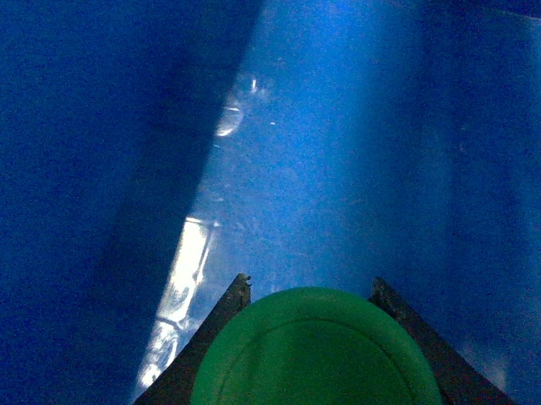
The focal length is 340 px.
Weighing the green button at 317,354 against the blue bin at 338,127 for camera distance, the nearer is the green button.
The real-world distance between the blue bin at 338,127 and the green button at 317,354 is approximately 22 centimeters.
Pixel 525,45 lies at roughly 29 centimeters from the camera.
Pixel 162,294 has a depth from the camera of 21 centimeters.
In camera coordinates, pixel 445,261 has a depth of 23 centimeters.
